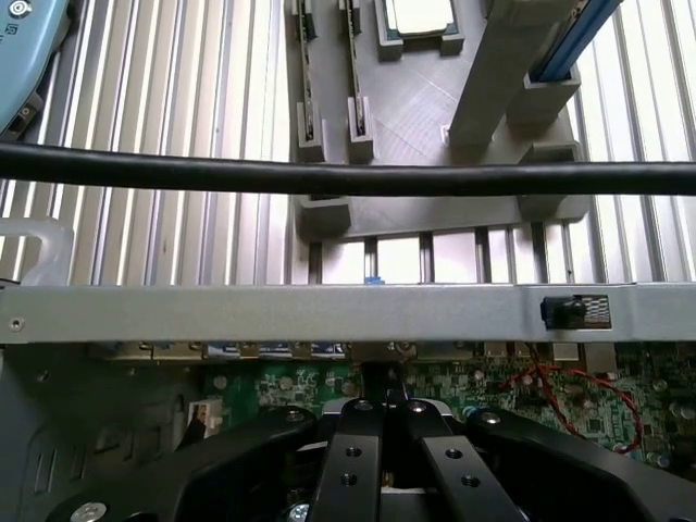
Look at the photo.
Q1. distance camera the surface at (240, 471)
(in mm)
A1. Looks like 91 mm.

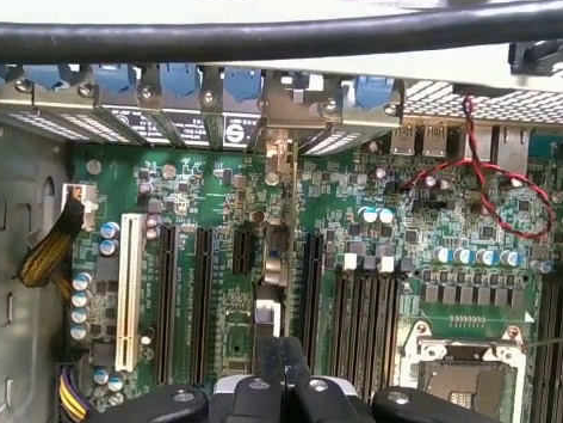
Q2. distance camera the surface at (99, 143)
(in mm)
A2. Looks like 258 mm.

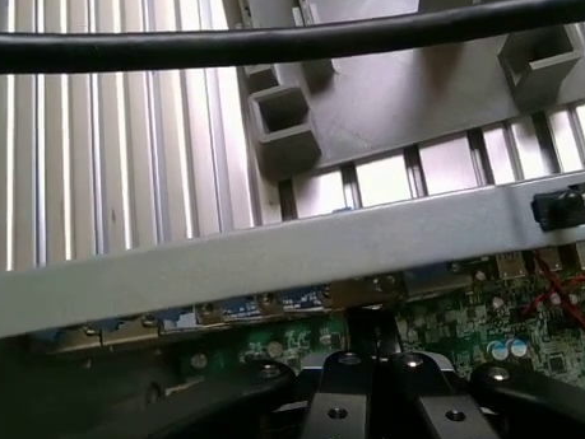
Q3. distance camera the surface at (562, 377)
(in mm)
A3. Looks like 242 mm.

